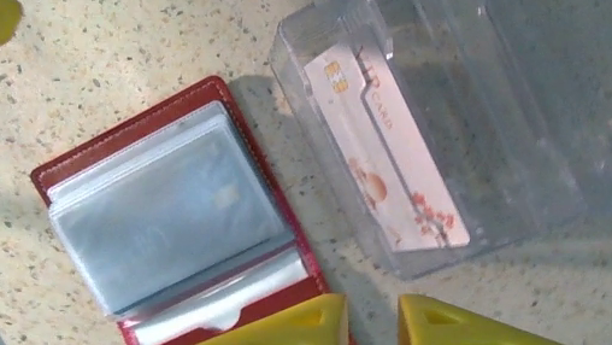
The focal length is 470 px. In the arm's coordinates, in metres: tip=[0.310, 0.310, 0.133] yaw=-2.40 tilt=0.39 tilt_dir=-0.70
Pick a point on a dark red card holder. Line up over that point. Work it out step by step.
Dark red card holder: pixel (210, 89)
Where the gripper would land: (384, 200)
Gap right in the picture ≈ -0.076 m
Gap up in the picture ≈ 0.050 m
Picture right, in the arm's axes = (cos(yaw), sin(yaw)) = (cos(-2.40), sin(-2.40)) = (-0.737, -0.675)
Picture up, in the arm's axes = (-sin(yaw), cos(yaw)) = (0.675, -0.737)
Move = gap right * picture right + gap up * picture up = -0.076 * (-0.737, -0.675) + 0.050 * (0.675, -0.737) = (0.090, 0.014) m
Goal = tip + move = (0.310, 0.310) + (0.090, 0.014) = (0.400, 0.324) m
Distance to move = sqrt(0.090^2 + 0.014^2) = 0.091 m
Lined up to begin with (within 0.02 m)? 0.091 >= 0.02, so no
